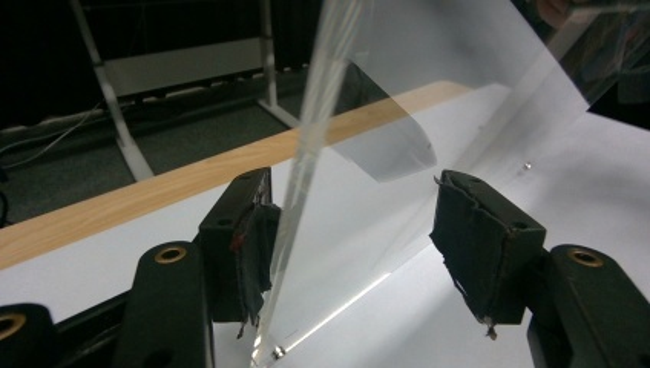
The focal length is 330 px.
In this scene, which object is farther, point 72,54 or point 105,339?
point 72,54

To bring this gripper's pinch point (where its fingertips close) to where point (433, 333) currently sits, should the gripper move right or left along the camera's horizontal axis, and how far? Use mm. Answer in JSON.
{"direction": "right", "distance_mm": 57}

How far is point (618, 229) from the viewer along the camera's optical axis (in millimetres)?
289

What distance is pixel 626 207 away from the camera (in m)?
0.31

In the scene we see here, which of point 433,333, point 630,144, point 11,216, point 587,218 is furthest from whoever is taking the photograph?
point 11,216

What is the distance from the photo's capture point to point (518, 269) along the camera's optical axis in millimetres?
71

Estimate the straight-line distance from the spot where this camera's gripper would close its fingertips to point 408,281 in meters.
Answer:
0.15

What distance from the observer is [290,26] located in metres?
2.27

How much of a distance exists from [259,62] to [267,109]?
0.27 metres

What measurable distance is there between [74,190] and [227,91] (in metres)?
1.12

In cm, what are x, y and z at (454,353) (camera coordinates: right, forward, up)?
(7.7, 19.7, -10.1)

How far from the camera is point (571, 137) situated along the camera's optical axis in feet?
1.40

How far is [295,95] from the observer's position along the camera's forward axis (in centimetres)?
218.9

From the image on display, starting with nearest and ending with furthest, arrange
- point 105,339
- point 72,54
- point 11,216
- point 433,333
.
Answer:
point 105,339 < point 433,333 < point 11,216 < point 72,54

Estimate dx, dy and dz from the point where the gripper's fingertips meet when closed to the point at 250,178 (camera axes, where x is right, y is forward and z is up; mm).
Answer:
(-32, -14, 4)

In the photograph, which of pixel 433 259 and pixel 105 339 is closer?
pixel 105 339

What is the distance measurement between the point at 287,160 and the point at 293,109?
1.73 m

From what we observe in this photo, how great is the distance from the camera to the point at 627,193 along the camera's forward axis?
331 mm

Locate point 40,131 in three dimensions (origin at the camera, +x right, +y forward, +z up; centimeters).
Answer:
(-142.9, 165.7, 26.8)

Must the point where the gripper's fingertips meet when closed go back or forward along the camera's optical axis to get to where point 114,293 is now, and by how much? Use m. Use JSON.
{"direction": "forward", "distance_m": 0.111}

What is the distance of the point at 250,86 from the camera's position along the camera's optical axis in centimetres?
223.5

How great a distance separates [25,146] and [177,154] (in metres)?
0.72

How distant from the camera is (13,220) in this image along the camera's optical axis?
1179 millimetres

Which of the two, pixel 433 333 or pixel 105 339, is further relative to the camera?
pixel 433 333

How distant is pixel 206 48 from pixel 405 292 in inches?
66.92

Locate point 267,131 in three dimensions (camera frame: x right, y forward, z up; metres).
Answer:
(-0.305, 1.763, 0.282)

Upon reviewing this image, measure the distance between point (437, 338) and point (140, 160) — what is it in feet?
5.03
